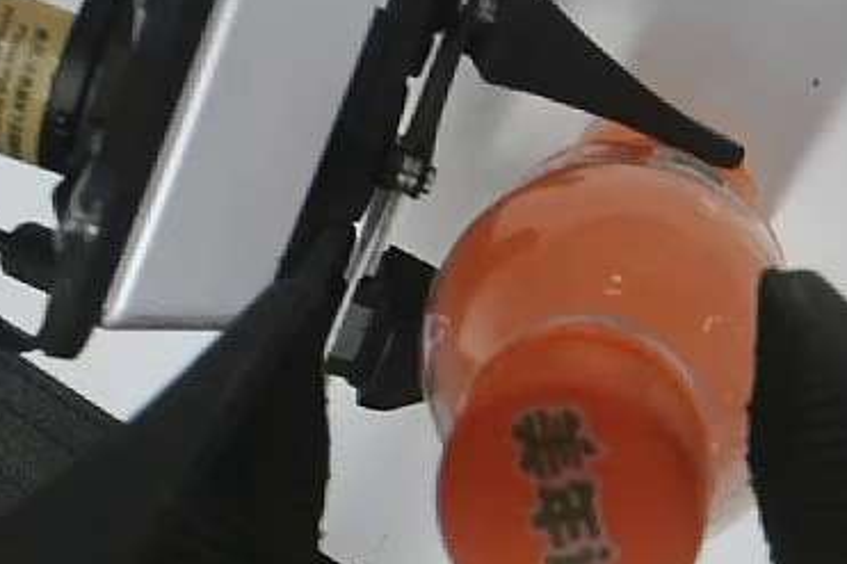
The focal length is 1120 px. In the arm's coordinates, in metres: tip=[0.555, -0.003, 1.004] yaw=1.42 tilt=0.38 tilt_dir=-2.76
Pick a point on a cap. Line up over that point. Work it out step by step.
Cap: pixel (569, 505)
Going straight down, the gripper lands at: (548, 350)
Offset right in the picture ≈ 0.003 m
Offset up in the picture ≈ -0.015 m
Picture right, in the arm's axes = (cos(yaw), sin(yaw)) = (cos(1.42), sin(1.42)) = (0.150, 0.989)
Picture up, in the arm's axes = (-sin(yaw), cos(yaw)) = (-0.989, 0.150)
Move = offset right × picture right + offset up × picture up = 0.003 × (0.150, 0.989) + (-0.015) × (-0.989, 0.150) = (0.015, 0.001) m
Target = tip + move = (0.555, -0.003) + (0.015, 0.001) = (0.570, -0.002) m
Distance to move = √(0.015² + 0.001²) = 0.015 m
Lined up before moving (within 0.02 m)? 0.015 < 0.02, so yes
